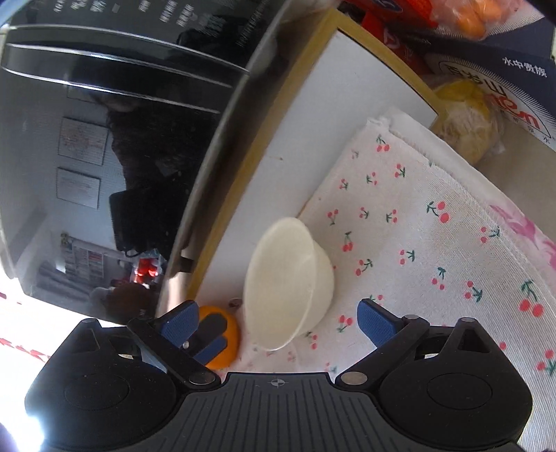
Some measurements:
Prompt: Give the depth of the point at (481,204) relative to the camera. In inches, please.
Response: About 4in from the camera.

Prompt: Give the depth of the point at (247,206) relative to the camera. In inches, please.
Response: About 11in from the camera.

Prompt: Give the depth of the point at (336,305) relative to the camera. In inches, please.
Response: About 8in from the camera.

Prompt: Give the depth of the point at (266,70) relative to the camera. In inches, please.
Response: About 9in from the camera.

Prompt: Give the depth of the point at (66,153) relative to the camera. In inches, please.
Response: About 6in from the camera.

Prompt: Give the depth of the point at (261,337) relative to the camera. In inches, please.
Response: About 9in from the camera.

